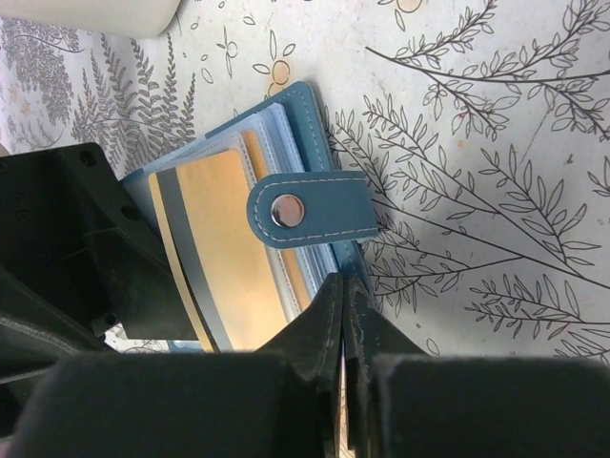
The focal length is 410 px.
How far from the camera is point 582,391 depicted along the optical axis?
0.096ft

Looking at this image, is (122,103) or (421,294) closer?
(421,294)

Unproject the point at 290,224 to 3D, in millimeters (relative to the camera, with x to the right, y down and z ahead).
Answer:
(-4, -1, 125)

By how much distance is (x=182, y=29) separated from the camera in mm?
201

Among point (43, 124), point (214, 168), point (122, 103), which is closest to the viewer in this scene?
point (214, 168)

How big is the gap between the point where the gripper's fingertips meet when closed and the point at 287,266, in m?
0.02

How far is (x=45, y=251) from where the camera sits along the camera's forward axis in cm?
19.8

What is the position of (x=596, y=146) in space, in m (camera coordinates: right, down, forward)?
(0.072, -0.020, 0.094)

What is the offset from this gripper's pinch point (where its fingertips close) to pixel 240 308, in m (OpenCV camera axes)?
(-0.041, 0.013, 0.027)

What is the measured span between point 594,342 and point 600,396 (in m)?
0.09

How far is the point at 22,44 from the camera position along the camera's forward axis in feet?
1.14

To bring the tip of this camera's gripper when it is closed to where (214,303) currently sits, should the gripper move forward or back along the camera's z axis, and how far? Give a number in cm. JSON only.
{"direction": "forward", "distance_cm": 3.5}

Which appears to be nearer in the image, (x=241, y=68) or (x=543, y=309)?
(x=543, y=309)

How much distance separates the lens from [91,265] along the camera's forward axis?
0.704ft

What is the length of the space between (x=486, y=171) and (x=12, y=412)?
7.71 inches

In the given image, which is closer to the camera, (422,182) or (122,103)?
(422,182)

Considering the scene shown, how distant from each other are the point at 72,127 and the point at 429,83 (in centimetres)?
27.4

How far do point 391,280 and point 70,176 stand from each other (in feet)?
0.51

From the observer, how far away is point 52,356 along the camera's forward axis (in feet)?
0.50

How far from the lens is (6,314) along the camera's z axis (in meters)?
0.15

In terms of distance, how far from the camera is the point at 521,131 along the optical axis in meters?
0.10

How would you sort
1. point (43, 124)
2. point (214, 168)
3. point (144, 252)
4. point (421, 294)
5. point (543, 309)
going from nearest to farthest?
point (543, 309)
point (421, 294)
point (214, 168)
point (144, 252)
point (43, 124)

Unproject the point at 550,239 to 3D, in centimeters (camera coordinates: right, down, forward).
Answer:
(6.6, 0.3, 10.5)

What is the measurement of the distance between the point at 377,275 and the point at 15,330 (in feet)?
0.43

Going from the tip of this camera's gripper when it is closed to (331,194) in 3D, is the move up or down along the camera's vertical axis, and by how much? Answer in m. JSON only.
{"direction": "up", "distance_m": 0.031}

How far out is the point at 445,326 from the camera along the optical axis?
0.13 m
